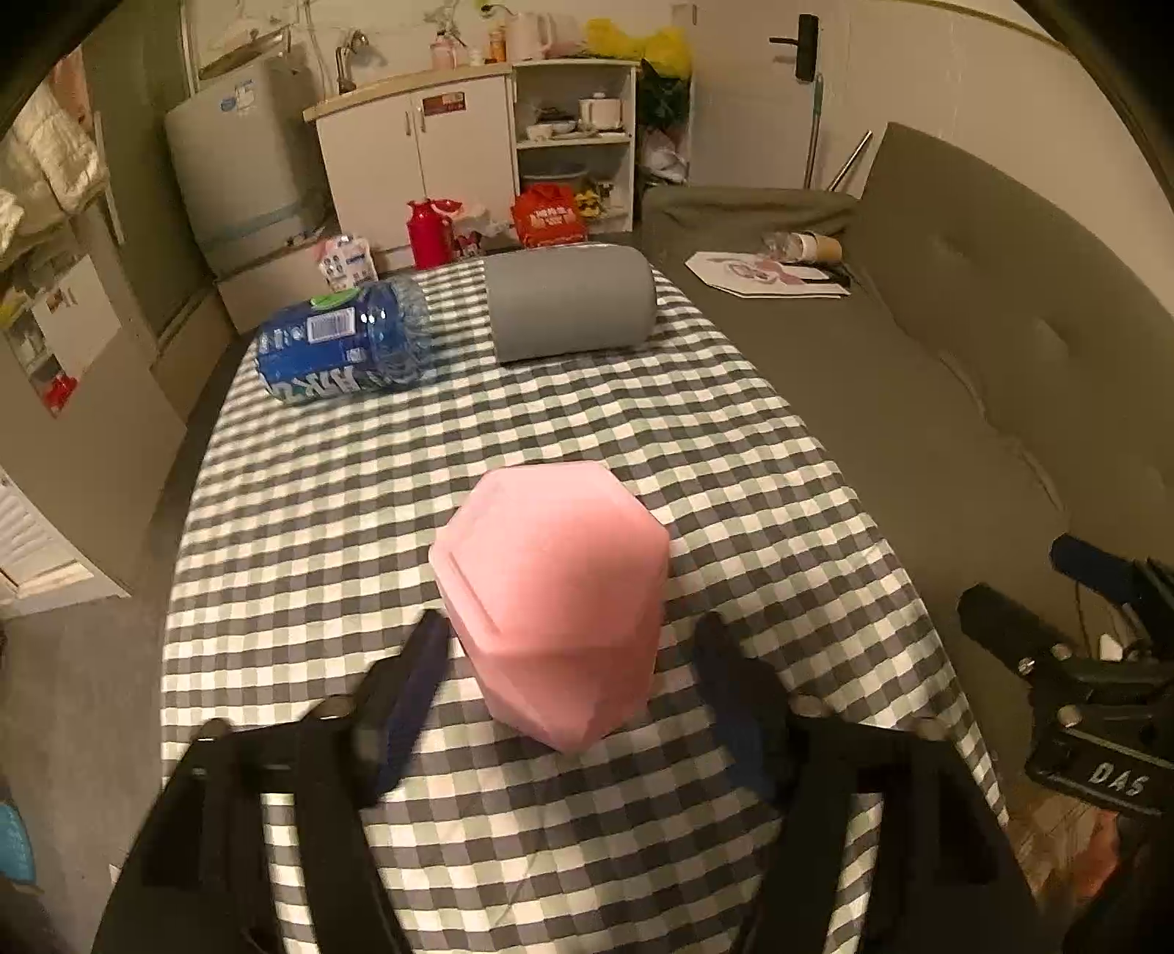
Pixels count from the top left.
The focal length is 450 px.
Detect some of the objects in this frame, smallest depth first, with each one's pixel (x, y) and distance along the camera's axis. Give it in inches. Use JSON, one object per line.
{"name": "pink faceted pot", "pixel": [551, 578], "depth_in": 3.6}
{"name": "blue plastic bottle", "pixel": [370, 336], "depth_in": 9.1}
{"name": "gray cylinder", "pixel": [546, 301], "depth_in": 9.5}
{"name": "white paper sheet", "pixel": [740, 274], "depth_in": 30.9}
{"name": "white cabinet", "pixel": [381, 153], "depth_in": 45.6}
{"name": "red kettle", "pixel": [430, 231], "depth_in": 46.3}
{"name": "red bag", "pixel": [544, 213], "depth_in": 54.4}

